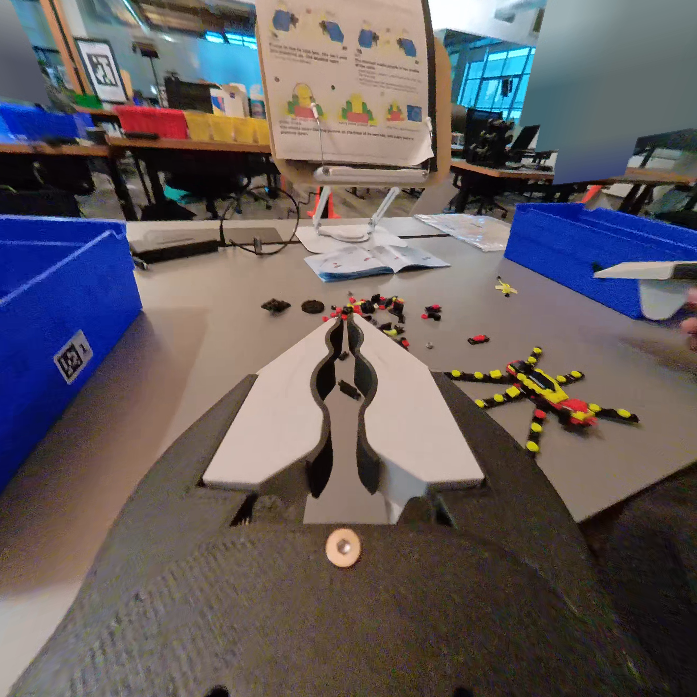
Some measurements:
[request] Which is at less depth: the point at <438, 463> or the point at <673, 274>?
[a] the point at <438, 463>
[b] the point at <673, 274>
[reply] [a] the point at <438, 463>
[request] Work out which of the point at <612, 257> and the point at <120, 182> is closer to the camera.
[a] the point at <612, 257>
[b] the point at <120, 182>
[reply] [a] the point at <612, 257>
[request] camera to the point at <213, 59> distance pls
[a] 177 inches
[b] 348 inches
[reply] [a] 177 inches
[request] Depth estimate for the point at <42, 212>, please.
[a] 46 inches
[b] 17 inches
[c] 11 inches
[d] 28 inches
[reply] [b] 17 inches
